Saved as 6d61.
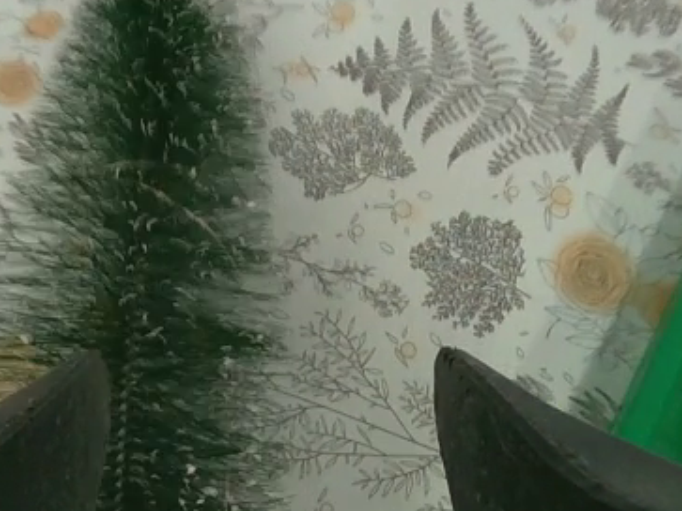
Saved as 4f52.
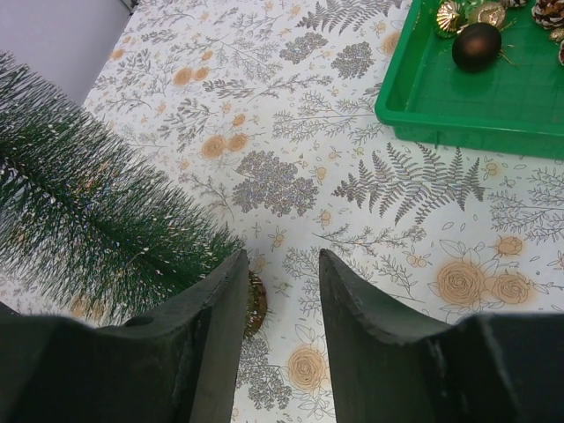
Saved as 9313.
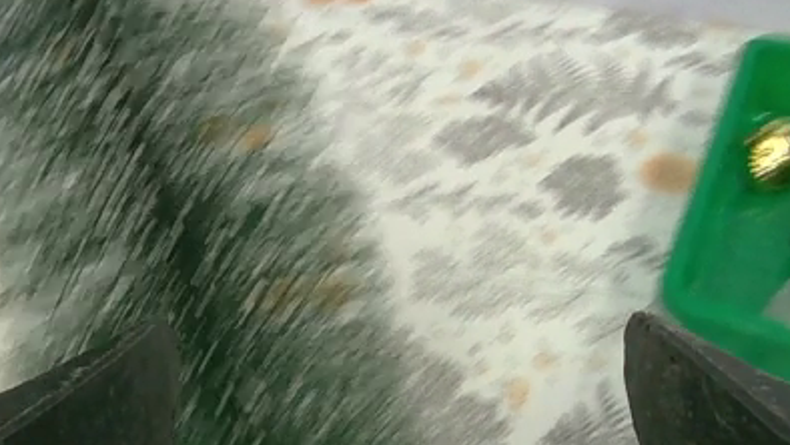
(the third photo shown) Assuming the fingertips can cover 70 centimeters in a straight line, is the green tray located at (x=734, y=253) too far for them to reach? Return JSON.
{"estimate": false}
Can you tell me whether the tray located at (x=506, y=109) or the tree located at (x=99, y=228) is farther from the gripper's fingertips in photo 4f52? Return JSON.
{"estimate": "tray"}
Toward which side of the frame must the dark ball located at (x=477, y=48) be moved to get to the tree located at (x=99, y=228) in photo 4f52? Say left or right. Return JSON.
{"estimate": "left"}
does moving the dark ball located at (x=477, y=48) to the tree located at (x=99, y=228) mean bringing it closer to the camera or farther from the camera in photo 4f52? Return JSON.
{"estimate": "closer"}
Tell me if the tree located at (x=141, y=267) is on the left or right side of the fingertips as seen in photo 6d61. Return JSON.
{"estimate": "left"}
